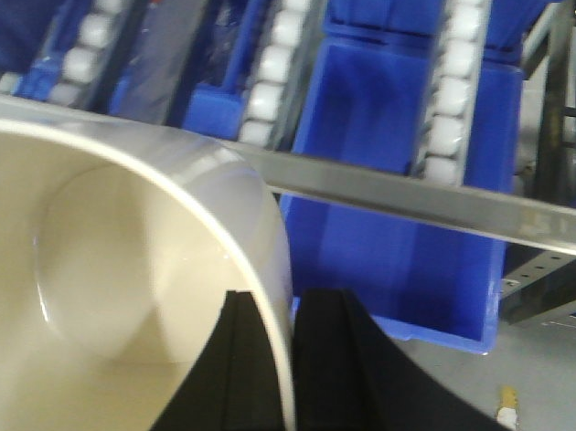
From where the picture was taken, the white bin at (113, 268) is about 167 mm away.
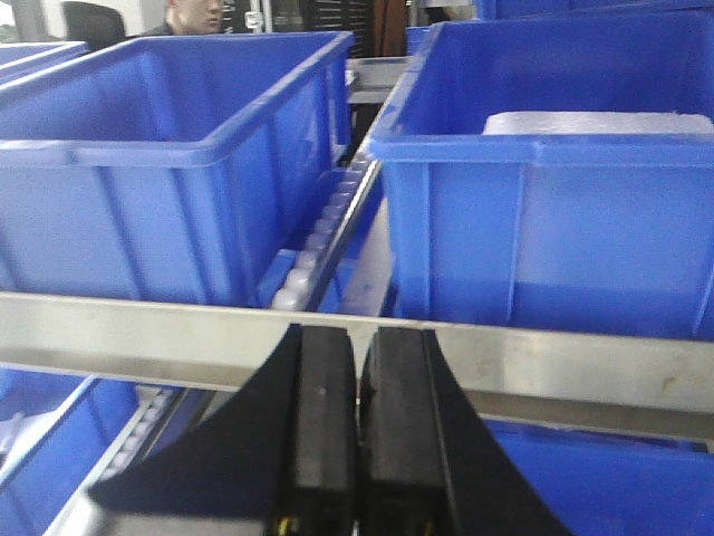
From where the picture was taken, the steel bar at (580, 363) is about 444 mm away.
